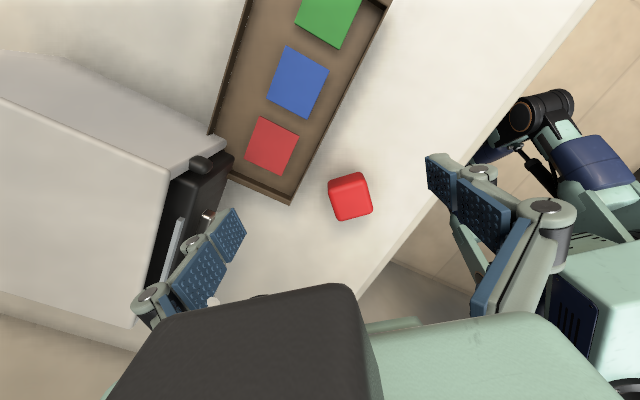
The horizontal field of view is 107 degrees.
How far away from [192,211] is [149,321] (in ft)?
0.416

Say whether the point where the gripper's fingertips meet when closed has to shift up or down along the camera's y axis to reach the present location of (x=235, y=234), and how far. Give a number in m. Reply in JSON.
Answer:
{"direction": "down", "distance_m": 0.026}

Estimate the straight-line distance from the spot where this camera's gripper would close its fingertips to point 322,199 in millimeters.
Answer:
167

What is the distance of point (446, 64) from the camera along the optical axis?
0.266 m

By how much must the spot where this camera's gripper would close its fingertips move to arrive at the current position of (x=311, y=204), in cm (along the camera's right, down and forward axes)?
(-1.8, 0.8, 17.0)

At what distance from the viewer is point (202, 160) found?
0.212 meters

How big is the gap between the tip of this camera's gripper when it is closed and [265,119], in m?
0.146

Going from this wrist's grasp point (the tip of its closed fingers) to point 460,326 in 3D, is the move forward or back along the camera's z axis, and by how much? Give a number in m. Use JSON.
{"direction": "back", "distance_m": 0.129}

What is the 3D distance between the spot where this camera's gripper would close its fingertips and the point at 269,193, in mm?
143

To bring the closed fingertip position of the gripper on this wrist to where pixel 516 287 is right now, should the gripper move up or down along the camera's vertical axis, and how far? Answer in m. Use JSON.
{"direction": "down", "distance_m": 0.027}

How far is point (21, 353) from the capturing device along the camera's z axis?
16.68 inches

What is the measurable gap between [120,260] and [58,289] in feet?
0.267

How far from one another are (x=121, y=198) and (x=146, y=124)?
0.079 m

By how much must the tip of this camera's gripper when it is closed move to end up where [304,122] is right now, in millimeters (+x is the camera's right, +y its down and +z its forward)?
(-24, -88, 103)

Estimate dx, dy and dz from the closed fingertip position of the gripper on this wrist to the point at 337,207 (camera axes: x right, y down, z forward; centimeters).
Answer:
(1.6, 1.1, 12.7)

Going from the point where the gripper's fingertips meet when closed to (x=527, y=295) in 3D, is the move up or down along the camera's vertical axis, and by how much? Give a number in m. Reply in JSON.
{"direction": "down", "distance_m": 0.029}

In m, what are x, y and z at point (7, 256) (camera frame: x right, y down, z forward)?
(-0.279, 0.050, 0.213)

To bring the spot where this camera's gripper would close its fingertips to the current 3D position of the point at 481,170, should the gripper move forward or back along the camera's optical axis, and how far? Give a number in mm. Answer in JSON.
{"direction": "back", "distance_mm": 54}

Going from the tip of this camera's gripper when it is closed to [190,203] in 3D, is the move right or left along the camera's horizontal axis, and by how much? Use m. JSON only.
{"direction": "left", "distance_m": 0.120}

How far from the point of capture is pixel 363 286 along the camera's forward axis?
1.346 ft
